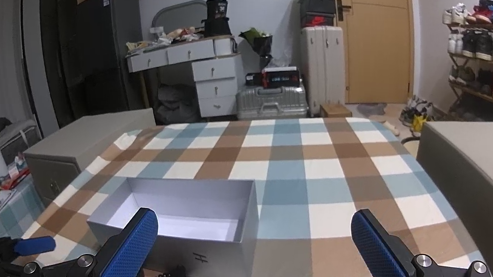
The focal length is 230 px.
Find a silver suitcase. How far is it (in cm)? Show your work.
Pixel: (256, 103)
Edge pixels: (236, 103), (306, 101)
Span in pixels = sqrt((306 - 236)**2 + (103 - 101)**2) = 70 px
Physical span ~ 46.3 cm
Distance from the camera = focal length * physical span / span in pixels = 230 * 46.3 / 70 = 152.1 cm
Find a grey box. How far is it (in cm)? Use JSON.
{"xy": [208, 220], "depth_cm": 28.9}
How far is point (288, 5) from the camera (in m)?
1.829
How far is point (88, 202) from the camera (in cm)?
33.4
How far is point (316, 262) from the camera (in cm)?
21.4
